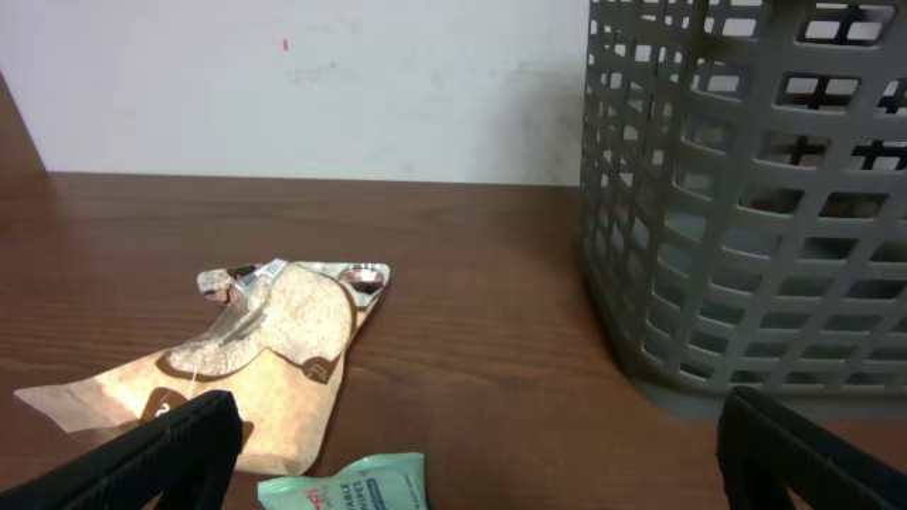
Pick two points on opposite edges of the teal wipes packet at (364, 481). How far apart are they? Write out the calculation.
True size ~ 8.1 cm
Edges: (262, 481), (423, 481)
Size in the image = 423 - 262 = 161 px
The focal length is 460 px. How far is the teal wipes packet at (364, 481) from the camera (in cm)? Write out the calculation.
Depth = focal length * true size / size in the image = 460 * 8.1 / 161 = 23.1 cm
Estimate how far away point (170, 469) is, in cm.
7.8
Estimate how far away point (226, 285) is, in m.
0.36
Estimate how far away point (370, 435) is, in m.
0.28
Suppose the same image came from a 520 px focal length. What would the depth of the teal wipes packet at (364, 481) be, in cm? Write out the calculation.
Depth = focal length * true size / size in the image = 520 * 8.1 / 161 = 26.2 cm
